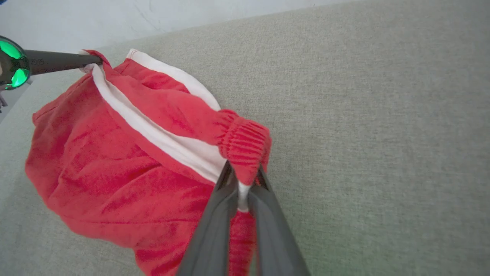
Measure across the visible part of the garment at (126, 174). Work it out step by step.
True size ≈ 16.2 cm
Opposite edges: (85, 235), (193, 78)
Apparent size = √((193 − 85)² + (235 − 78)²) = 191 px
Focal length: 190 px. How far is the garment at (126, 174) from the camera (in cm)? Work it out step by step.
Depth = focal length × true size / apparent size = 190 × 16.2 / 191 = 16.1 cm
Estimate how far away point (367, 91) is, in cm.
14.9
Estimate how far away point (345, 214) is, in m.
0.11
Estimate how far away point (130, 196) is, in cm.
13.6
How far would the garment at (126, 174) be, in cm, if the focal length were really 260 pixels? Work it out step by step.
Depth = focal length × true size / apparent size = 260 × 16.2 / 191 = 22.1 cm
